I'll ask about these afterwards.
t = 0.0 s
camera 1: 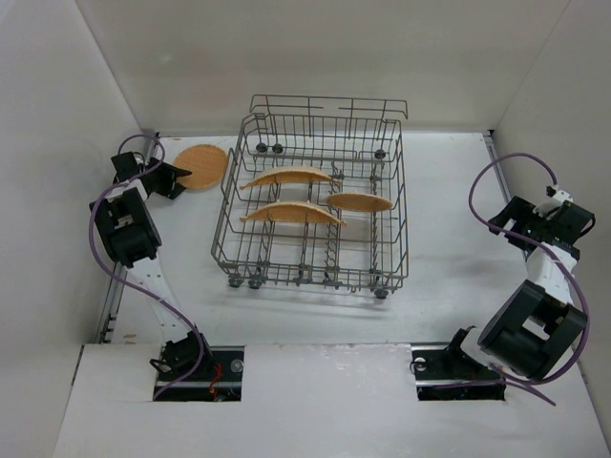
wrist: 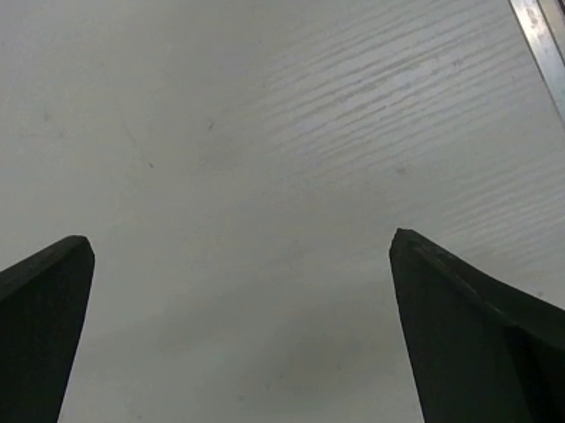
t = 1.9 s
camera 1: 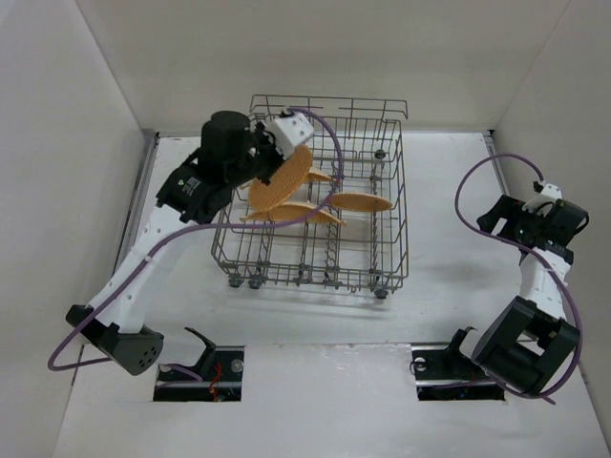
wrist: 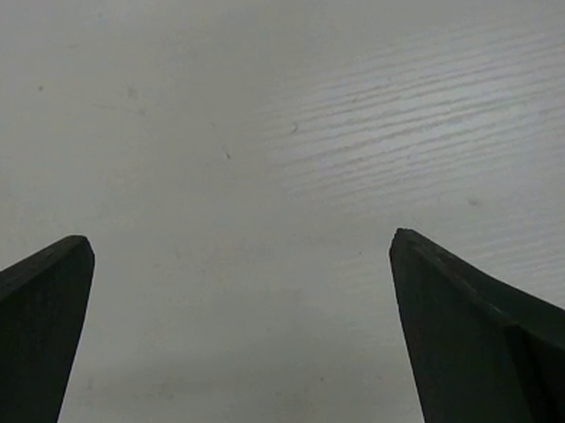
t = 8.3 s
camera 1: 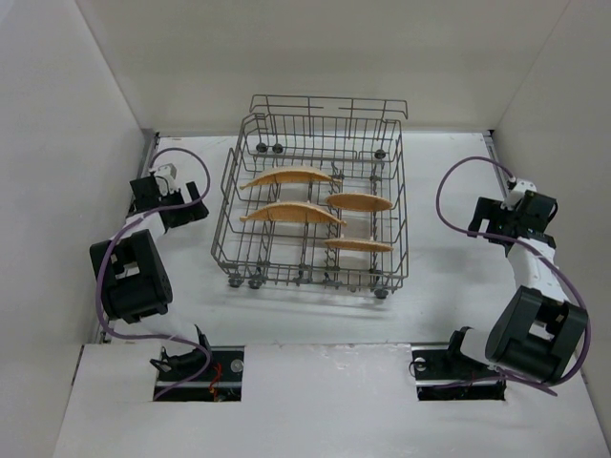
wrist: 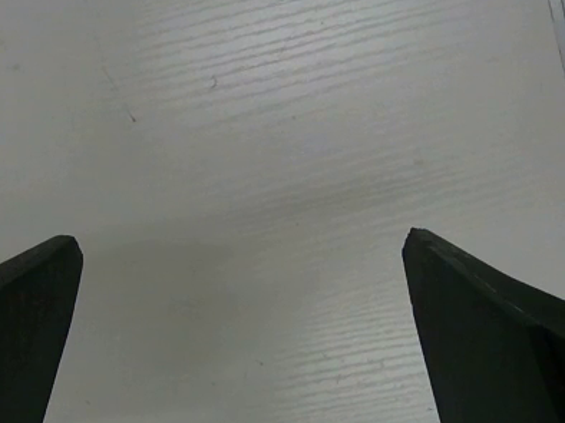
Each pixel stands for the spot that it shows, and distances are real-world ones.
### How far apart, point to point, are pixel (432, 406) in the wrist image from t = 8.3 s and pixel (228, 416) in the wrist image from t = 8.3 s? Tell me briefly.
3.5 inches

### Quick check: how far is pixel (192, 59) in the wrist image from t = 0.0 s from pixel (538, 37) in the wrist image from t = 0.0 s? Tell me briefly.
Approximately 6.1 inches.

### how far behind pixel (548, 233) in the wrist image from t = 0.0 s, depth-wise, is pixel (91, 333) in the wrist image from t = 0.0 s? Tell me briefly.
Estimated 2.5 inches.

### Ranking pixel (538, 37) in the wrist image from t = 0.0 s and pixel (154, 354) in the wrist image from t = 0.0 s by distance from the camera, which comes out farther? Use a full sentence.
Pixel (154, 354) in the wrist image from t = 0.0 s lies farther out.

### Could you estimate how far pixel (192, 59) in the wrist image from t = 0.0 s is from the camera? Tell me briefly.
10.6 inches from the camera.

